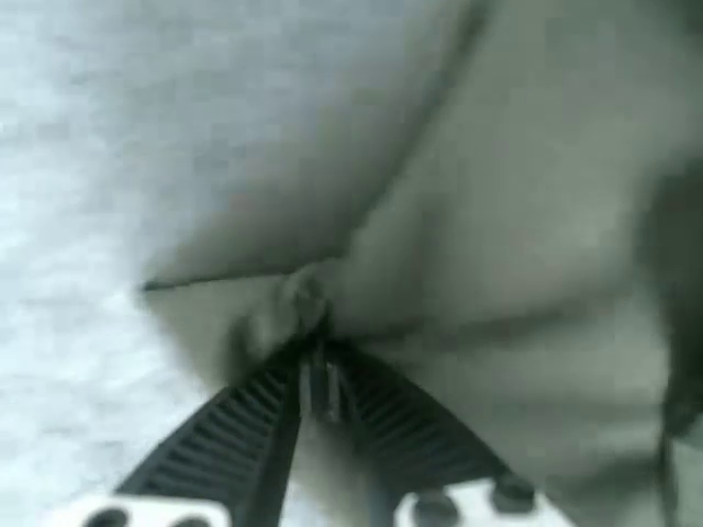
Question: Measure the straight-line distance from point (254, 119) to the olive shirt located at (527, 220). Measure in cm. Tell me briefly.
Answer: Measured in 3D, the distance from point (254, 119) to the olive shirt located at (527, 220) is 6.4 cm.

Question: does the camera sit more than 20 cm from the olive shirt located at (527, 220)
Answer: no

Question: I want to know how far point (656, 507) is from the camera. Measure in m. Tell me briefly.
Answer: The z-distance from the camera to point (656, 507) is 0.146 m.

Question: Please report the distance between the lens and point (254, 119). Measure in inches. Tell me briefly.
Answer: The depth of point (254, 119) is 4.1 in.

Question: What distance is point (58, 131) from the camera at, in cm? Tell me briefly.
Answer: Along the camera's viewing axis, point (58, 131) is 10.6 cm out.

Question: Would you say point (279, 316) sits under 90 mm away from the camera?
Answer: no

